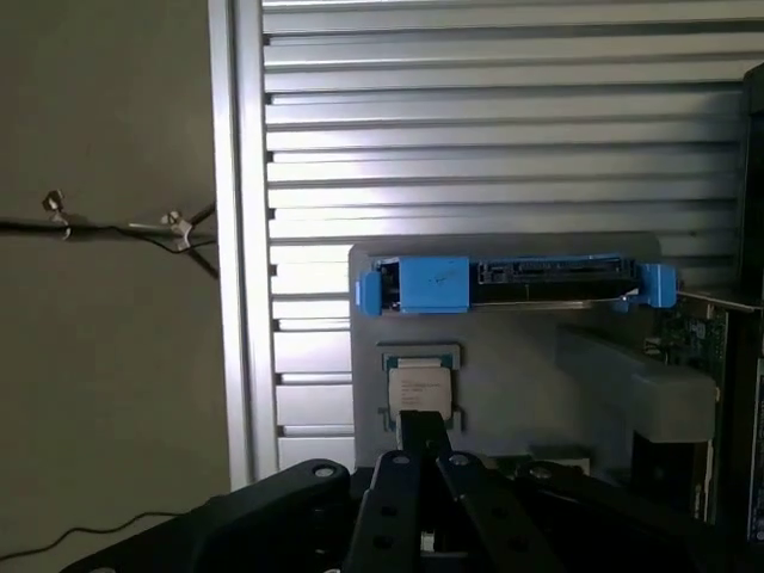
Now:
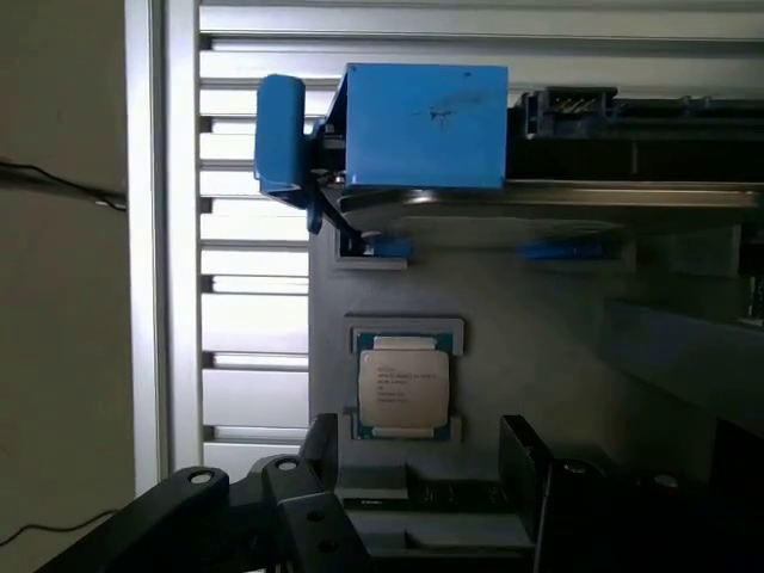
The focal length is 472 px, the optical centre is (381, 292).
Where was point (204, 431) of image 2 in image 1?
[277, 430]
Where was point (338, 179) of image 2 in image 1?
[394, 305]
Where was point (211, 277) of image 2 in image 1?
[278, 320]
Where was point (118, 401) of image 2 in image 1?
[151, 413]
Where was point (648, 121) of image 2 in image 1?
[533, 274]
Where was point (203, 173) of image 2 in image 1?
[272, 248]
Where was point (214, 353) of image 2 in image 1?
[282, 374]
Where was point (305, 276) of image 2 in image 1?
[345, 317]
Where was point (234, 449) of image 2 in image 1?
[299, 442]
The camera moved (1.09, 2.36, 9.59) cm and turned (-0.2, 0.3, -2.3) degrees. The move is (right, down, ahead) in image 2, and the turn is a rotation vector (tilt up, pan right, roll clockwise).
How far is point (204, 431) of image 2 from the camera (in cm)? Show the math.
Match in image 1: (277, 430)
Lens distortion: small
Corrected for the turn = (277, 430) rotated by (0.2, -0.3, 2.3) degrees = (269, 424)
Parallax in x = 269 - 204 = 65 px
Pixels from centre = 269 - 381 = -112 px
Depth = (focal length × move right - pixels from centre × move ahead) / parallax = (472 × 1.09 - (-112) × 9.59) / 65 = (514.48 - (-1074.08)) / 65 = 1588.56 / 65 = 24.4 cm
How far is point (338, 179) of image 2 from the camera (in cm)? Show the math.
Match in image 1: (394, 305)
Lens distortion: small
Corrected for the turn = (394, 305) rotated by (0.2, -0.3, 2.3) degrees = (391, 304)
Parallax in y = 304 - 179 = 125 px
Pixels from centre = 304 - 292 = 12 px
Depth = (focal length × move down - pixels from centre × move ahead) / parallax = (472 × 2.36 - 12 × 9.59) / 125 = (1113.92 - 115.08) / 125 = 998.84 / 125 = 8.0 cm
